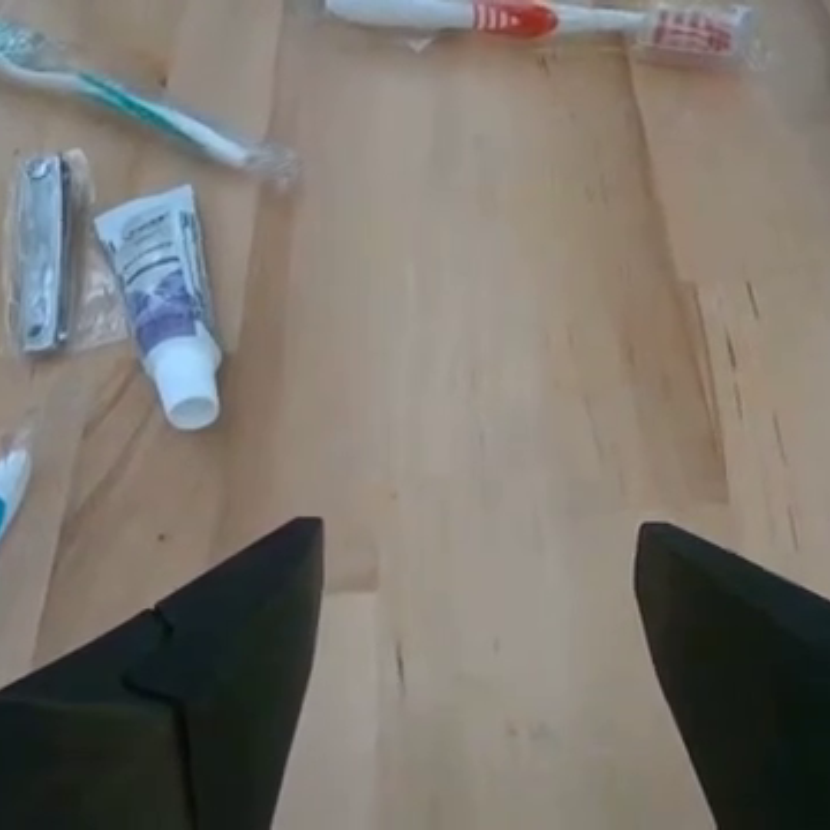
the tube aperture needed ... 2.4 cm.
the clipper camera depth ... 25.6 cm.
